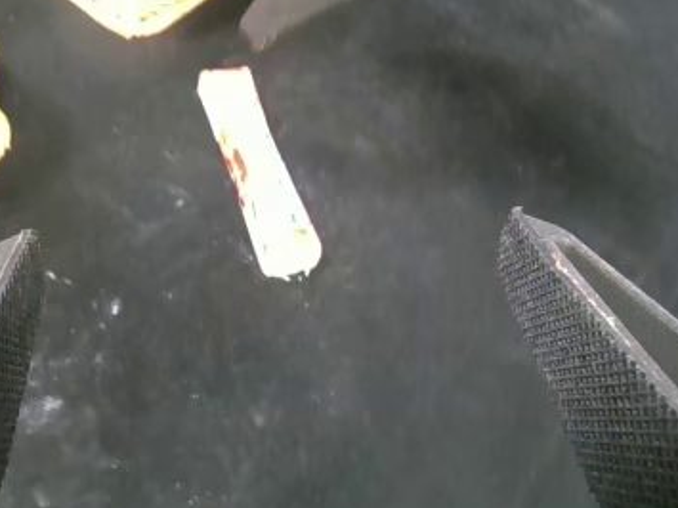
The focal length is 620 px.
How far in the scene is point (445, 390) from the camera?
317 millimetres

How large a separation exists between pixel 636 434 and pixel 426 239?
270mm

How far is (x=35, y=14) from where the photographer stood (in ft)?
1.174

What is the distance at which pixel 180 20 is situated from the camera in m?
0.388

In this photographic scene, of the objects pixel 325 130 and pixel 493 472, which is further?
pixel 325 130

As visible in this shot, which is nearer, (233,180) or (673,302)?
(233,180)

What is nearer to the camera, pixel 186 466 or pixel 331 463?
pixel 186 466

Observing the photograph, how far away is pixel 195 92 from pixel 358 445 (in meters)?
0.221

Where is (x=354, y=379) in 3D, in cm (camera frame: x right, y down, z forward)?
(0.6, 6.1, 30.6)

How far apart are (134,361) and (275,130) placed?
0.534 ft

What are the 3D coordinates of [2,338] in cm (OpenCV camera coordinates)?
(-5.3, 1.4, 9.0)

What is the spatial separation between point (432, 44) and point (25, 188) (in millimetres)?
284

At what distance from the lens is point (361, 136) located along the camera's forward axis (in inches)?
15.05

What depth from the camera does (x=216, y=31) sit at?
39.3cm

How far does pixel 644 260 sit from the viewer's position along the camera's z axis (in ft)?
1.296

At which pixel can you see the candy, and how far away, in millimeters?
(258,170), 325 millimeters

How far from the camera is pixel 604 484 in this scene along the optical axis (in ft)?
0.323

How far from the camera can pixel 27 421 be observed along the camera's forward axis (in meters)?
0.250
